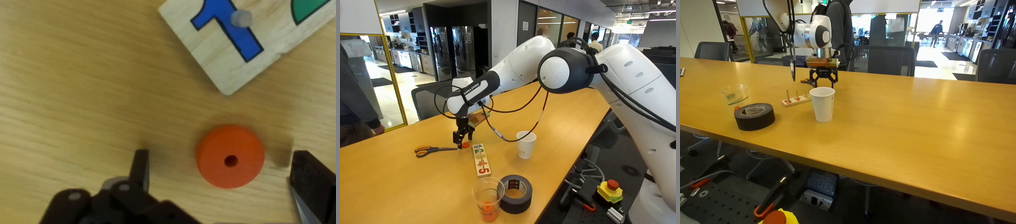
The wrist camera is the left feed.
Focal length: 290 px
Input: Confirm or deny: the orange token at (x=229, y=147) is wider than 3 in. Write 1 for yes and 0 for no.
Output: 0
Input: Estimate, in the real 3D scene, the distance from the table at (x=34, y=97) to the number board at (x=270, y=25). Use inches. Round it.
Output: Around 5 in.
Input: nearer the camera? the orange token at (x=229, y=147) or the number board at (x=270, y=25)
Output: The number board.
